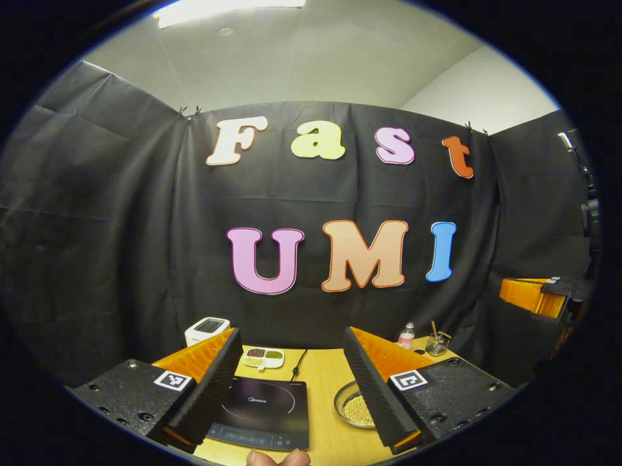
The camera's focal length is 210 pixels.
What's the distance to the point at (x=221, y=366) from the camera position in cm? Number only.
8.5
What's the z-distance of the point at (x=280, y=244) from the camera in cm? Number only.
77.8
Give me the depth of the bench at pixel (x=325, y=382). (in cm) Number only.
53.3
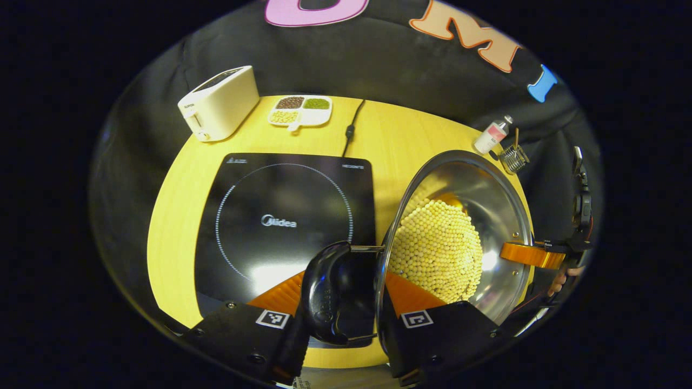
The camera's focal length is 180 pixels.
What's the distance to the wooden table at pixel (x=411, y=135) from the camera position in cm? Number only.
39.8
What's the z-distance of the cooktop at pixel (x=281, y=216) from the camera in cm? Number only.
22.0
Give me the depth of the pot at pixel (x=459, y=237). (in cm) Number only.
18.5
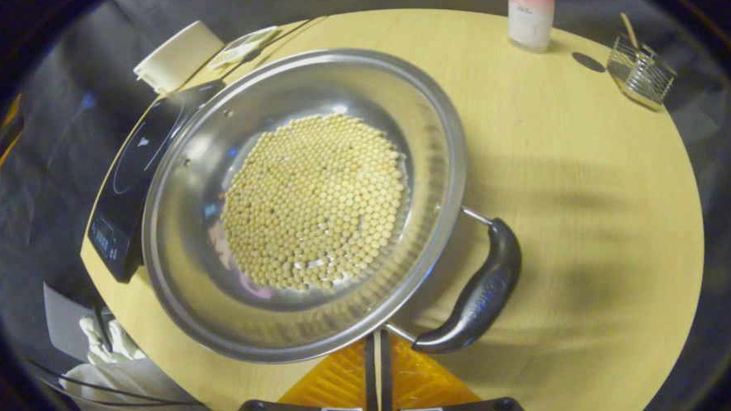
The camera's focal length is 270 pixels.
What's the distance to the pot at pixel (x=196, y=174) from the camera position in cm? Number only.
24.6
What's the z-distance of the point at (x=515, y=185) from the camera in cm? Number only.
19.1
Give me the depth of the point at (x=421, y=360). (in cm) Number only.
10.2
